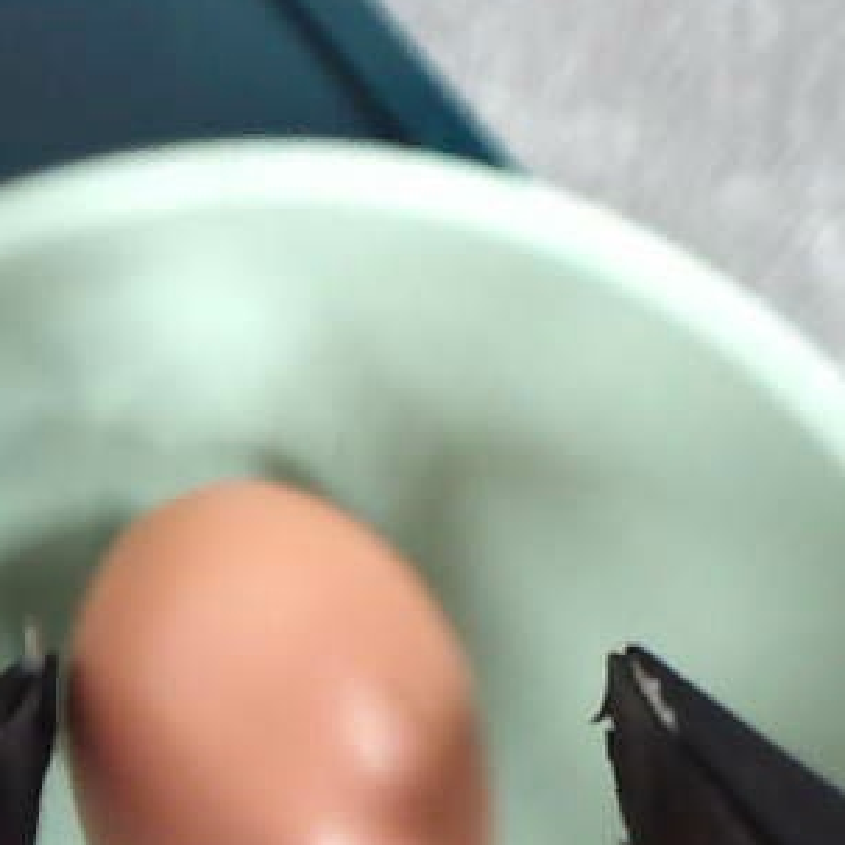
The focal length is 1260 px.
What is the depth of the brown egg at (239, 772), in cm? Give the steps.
True size: about 3.8 cm
Endpoints: (80, 800), (475, 731)
Apparent size = sqrt((475 - 80)^2 + (800 - 731)^2) = 401 px
Distance from the camera = focal length * true size / apparent size = 1260 * 3.8 / 401 = 11.9 cm
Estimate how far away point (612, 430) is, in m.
0.14
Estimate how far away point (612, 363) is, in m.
0.13
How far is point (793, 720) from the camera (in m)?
0.13
